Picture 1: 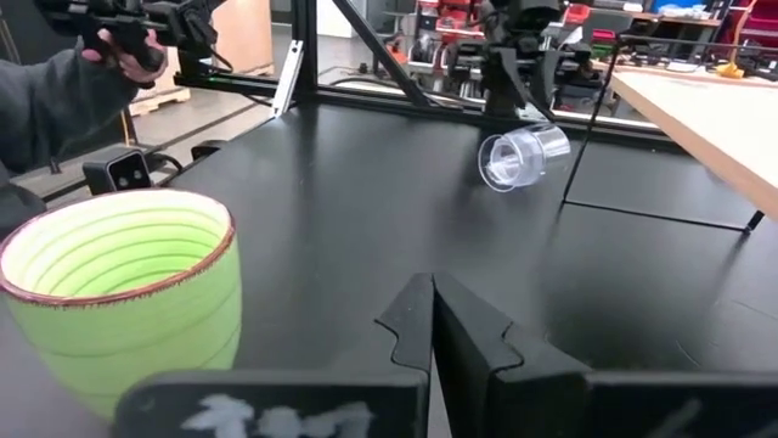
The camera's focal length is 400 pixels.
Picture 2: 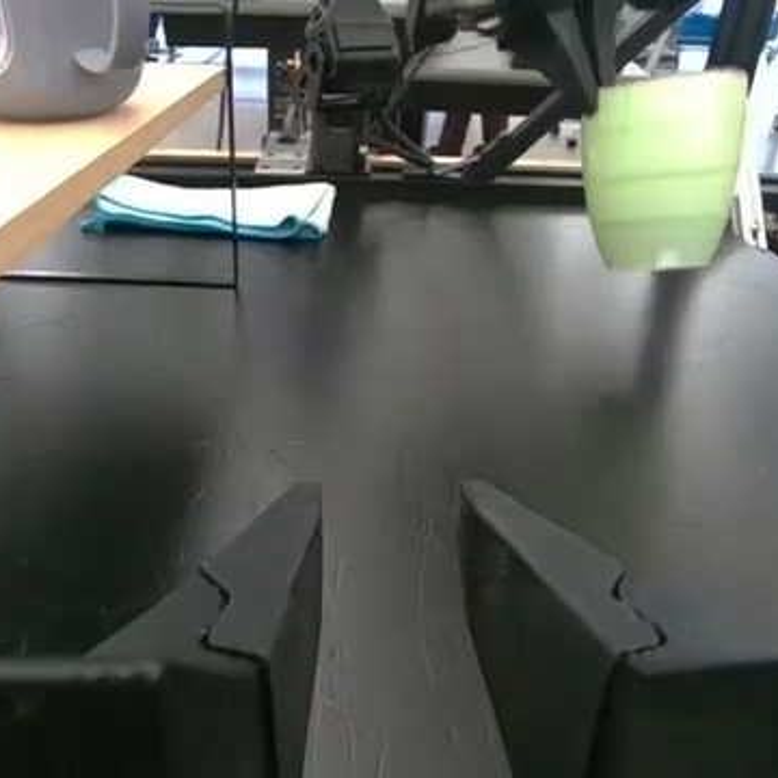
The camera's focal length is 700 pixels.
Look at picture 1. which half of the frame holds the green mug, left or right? left
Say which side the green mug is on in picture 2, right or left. right
